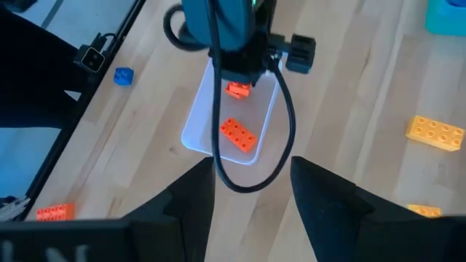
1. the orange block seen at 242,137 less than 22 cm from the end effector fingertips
No
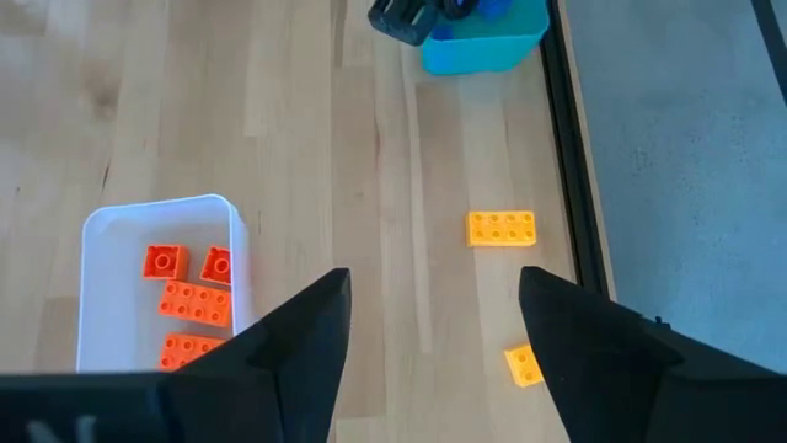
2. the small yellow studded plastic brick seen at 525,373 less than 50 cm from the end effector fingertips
Yes
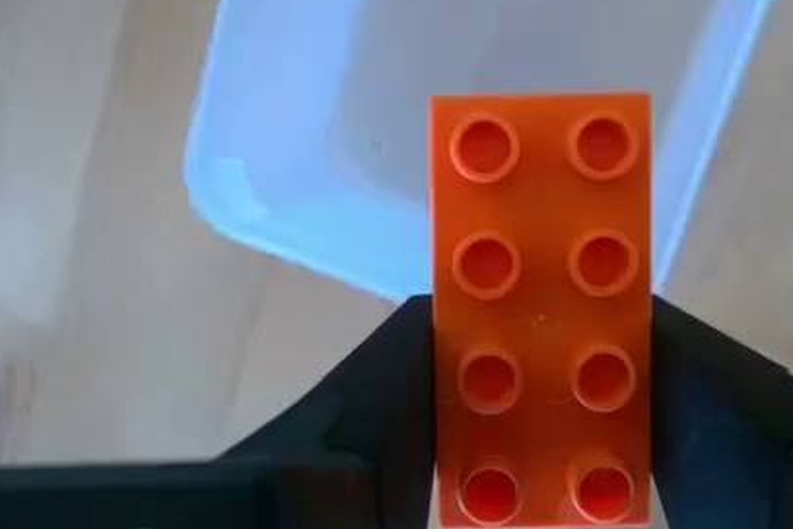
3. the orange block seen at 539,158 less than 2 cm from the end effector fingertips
No
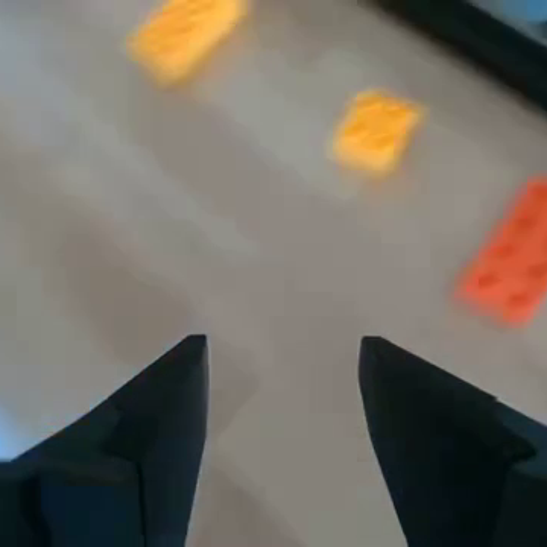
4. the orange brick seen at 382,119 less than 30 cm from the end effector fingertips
Yes
